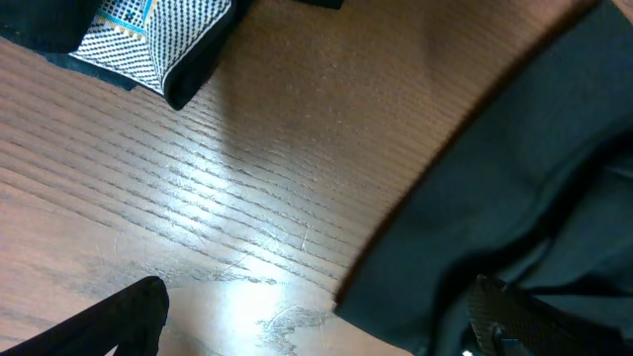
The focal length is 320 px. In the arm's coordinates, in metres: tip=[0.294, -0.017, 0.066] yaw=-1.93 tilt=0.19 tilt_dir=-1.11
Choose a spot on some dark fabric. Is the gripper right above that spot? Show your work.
Dark fabric: at (515, 214)
Spot straight below the gripper: (297, 195)
Offset right in the picture: about 0.121 m
Offset up in the picture: about -0.012 m
Picture right, in the arm's axes = (cos(yaw), sin(yaw)) = (cos(-1.93), sin(-1.93)) = (-0.352, -0.936)
Picture up, in the arm's axes = (-sin(yaw), cos(yaw)) = (0.936, -0.352)
Move = offset right * picture right + offset up * picture up = 0.121 * (-0.352, -0.936) + (-0.012) * (0.936, -0.352) = (-0.054, -0.109) m
Goal = tip + move = (0.294, -0.017) + (-0.054, -0.109) = (0.240, -0.126) m
Distance to move = sqrt((-0.054)^2 + (-0.109)^2) = 0.122 m
Lined up (within 0.02 m)? 0.122 >= 0.02, so no
